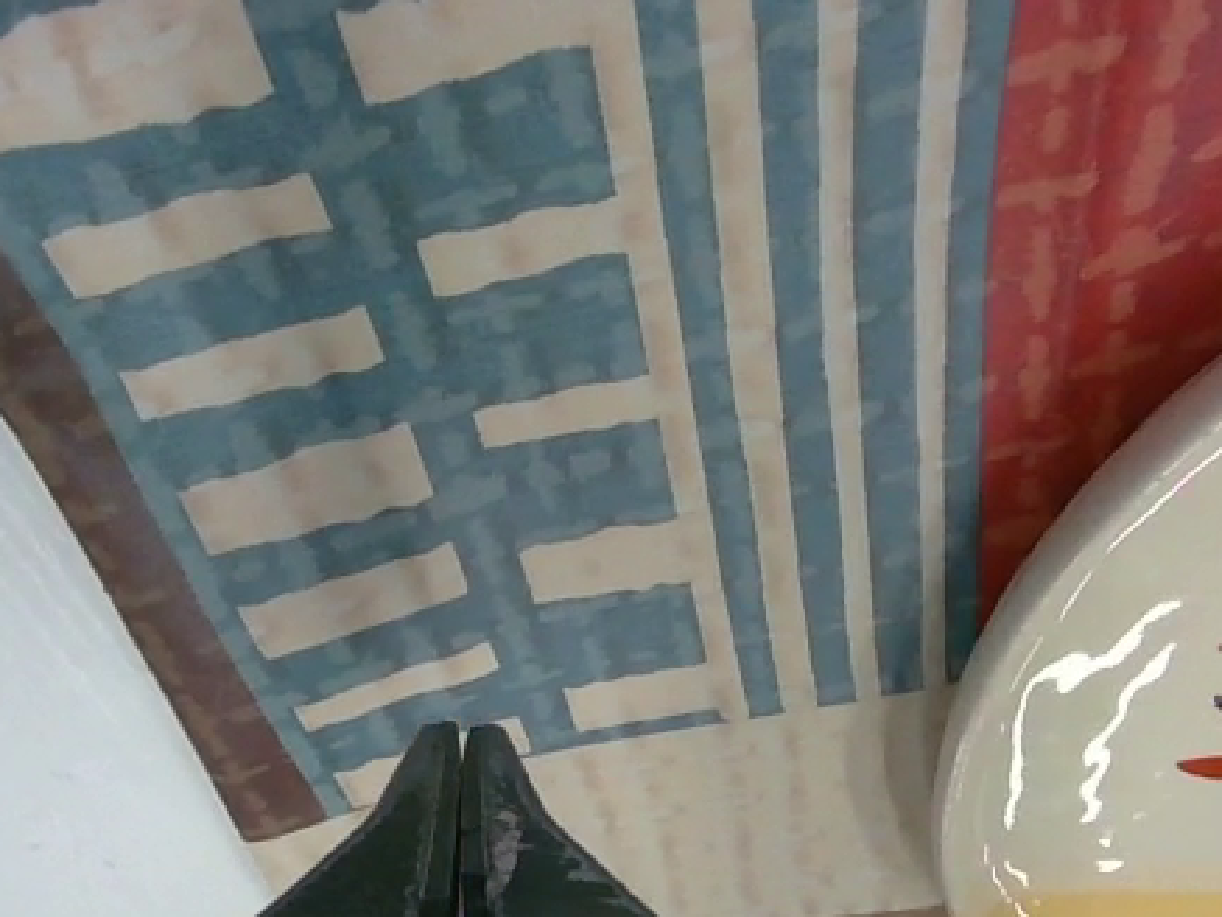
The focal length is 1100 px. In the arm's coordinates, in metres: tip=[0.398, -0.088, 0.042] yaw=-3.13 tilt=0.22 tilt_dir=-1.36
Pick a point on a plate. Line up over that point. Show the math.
Plate: at (1147, 764)
Spot straight below the gripper: (469, 621)
Offset right in the picture ~ 0.112 m
Offset up in the picture ~ -0.025 m
Picture right, in the arm's axes = (cos(yaw), sin(yaw)) = (cos(-3.13), sin(-3.13)) = (-1.000, -0.012)
Picture up, in the arm's axes = (-sin(yaw), cos(yaw)) = (0.012, -1.000)
Move = offset right * picture right + offset up * picture up = 0.112 * (-1.000, -0.012) + (-0.025) * (0.012, -1.000) = (-0.112, 0.024) m
Target = tip + move = (0.398, -0.088) + (-0.112, 0.024) = (0.286, -0.064) m
Length of the move = sqrt((-0.112)**2 + 0.024**2) = 0.115 m
Lined up already (within 0.02 m)? 0.115 >= 0.02, so no
